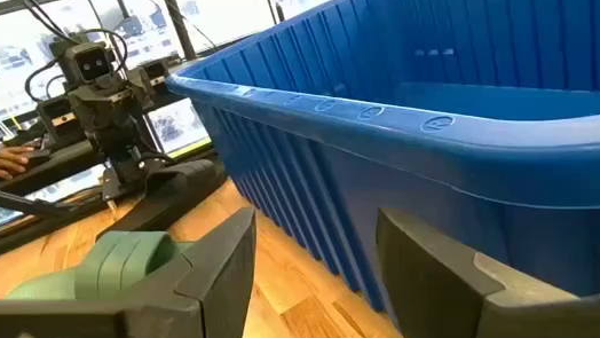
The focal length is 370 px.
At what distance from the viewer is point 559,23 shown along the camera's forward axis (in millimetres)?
485

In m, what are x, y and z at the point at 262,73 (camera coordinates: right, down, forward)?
(-0.061, -0.155, 0.597)

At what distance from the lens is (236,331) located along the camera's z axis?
8.3cm

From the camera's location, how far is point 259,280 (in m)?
0.393

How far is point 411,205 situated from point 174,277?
118mm

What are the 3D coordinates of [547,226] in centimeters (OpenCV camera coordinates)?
(7.1, 1.6, 10.9)

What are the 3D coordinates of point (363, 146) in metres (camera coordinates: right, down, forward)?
(0.024, -0.009, 0.143)

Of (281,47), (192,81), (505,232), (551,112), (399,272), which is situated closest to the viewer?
(399,272)

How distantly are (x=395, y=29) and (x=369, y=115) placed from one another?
2.046ft

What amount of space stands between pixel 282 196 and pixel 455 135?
259 mm

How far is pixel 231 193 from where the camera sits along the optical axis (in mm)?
612

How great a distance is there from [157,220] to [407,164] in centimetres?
49.8

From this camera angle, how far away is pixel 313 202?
0.911 ft

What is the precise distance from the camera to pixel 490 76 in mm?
585

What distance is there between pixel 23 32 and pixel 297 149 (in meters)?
3.714

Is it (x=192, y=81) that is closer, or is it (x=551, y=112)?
(x=192, y=81)

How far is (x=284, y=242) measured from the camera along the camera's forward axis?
17.41 inches

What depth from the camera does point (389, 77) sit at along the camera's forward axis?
2.400 ft

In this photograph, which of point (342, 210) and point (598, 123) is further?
point (342, 210)

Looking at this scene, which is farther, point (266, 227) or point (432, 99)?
point (432, 99)

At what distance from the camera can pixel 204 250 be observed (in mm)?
76

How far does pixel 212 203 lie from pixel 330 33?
358mm

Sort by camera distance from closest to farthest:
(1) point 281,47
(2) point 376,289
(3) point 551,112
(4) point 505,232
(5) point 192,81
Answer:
(4) point 505,232
(2) point 376,289
(5) point 192,81
(3) point 551,112
(1) point 281,47
